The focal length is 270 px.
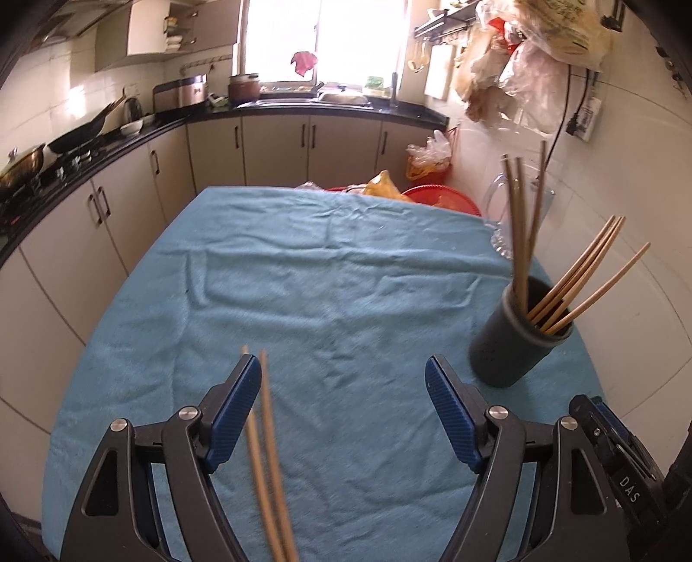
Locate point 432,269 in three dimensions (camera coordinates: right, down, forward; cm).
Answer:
(12.8, -2.7, 36.9)

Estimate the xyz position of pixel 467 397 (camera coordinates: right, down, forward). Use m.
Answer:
(0.043, 0.038, 0.080)

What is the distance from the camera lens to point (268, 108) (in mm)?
1099

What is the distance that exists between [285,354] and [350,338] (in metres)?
0.069

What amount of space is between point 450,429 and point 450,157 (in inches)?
50.93

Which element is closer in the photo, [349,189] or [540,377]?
[540,377]

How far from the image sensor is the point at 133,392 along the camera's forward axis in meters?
0.187

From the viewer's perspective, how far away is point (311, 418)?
20.9cm

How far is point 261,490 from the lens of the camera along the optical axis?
0.506ft

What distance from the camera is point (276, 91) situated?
143.3 centimetres

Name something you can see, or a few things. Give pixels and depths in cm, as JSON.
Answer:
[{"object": "dark grey holder", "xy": [517, 337], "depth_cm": 19.4}]

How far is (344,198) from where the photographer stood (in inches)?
19.40

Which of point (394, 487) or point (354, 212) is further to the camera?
point (354, 212)

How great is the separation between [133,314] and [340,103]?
1432 millimetres

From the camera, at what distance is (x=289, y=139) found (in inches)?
48.16

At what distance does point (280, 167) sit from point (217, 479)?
4.798ft

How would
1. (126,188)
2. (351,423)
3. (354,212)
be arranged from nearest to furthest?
(351,423), (354,212), (126,188)

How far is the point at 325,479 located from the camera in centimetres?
17.1
